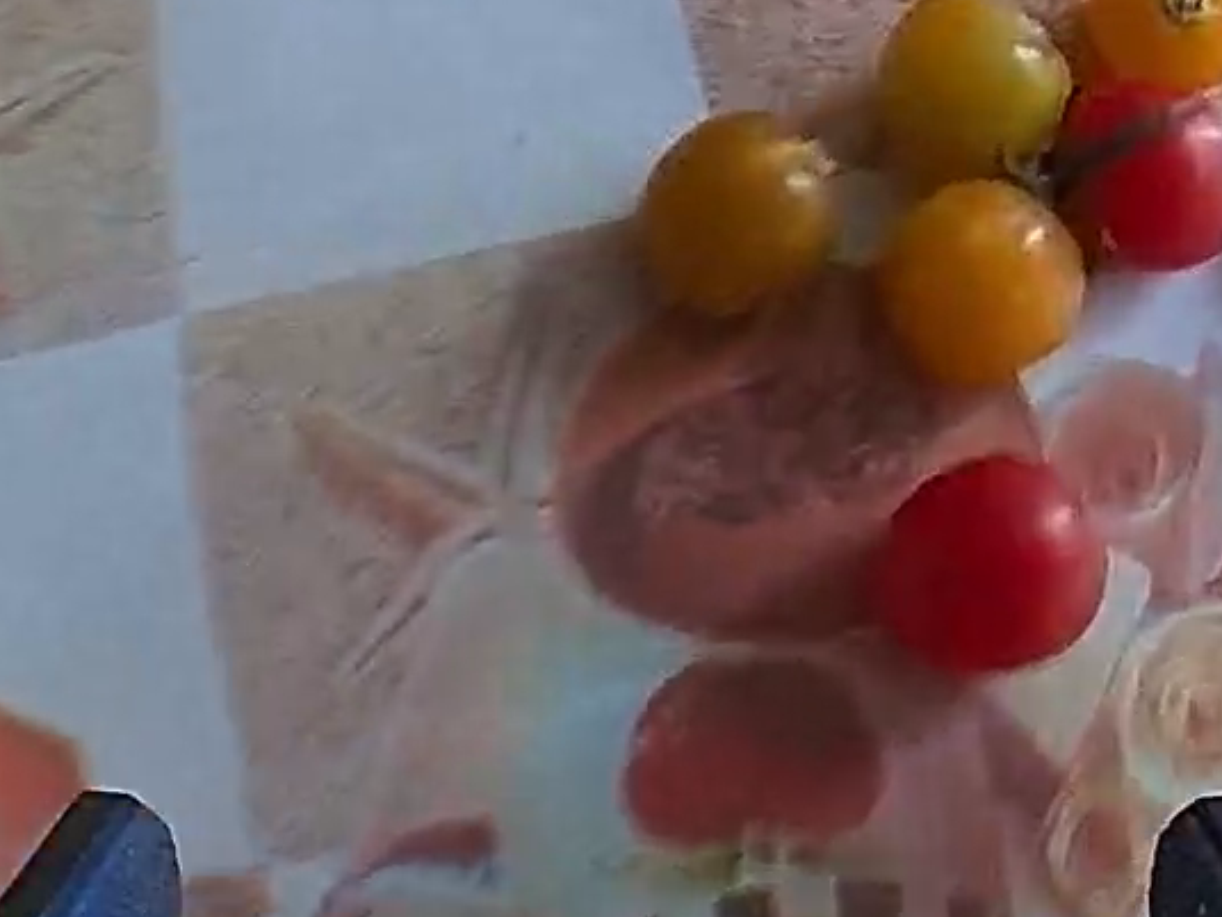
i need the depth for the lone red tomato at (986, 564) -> It's 13.5 cm away.
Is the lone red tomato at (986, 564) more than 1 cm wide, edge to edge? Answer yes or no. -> yes
